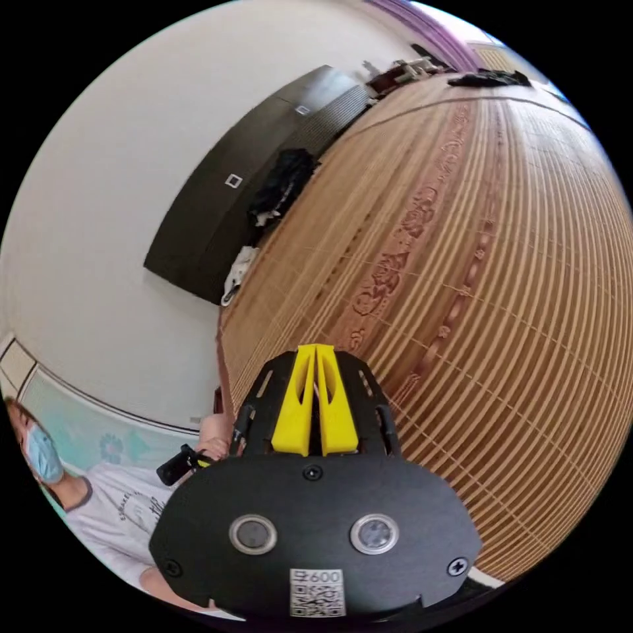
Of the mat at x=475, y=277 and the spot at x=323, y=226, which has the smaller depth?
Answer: The mat at x=475, y=277
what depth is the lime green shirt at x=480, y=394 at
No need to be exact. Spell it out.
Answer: No lime green shirt visible
